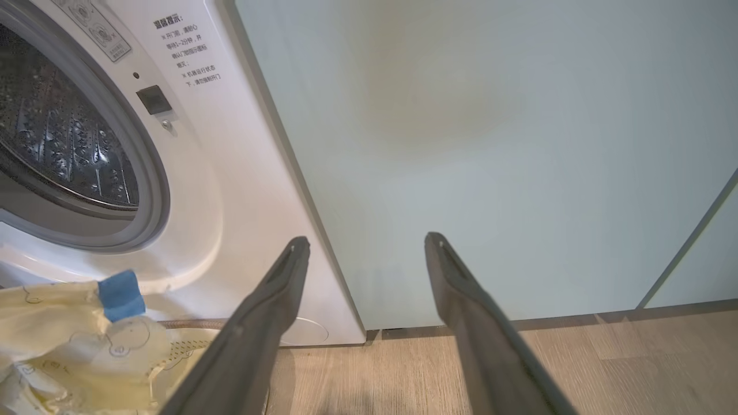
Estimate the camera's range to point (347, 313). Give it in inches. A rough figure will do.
About 17 inches.
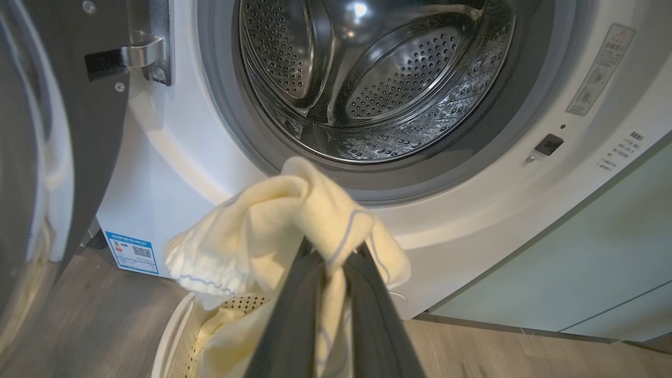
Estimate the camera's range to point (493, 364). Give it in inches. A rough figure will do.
About 24 inches.
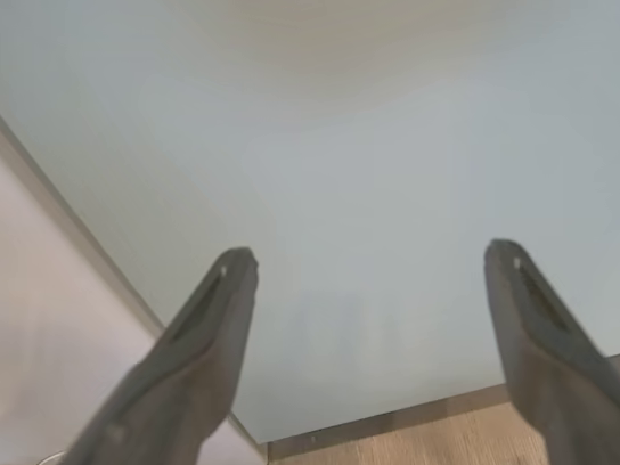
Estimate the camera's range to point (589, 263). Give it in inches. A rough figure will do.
About 13 inches.
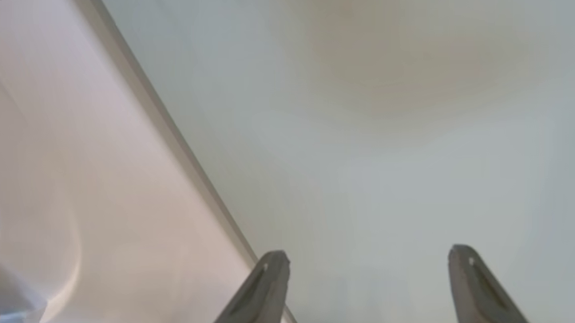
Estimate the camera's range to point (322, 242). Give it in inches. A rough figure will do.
About 12 inches.
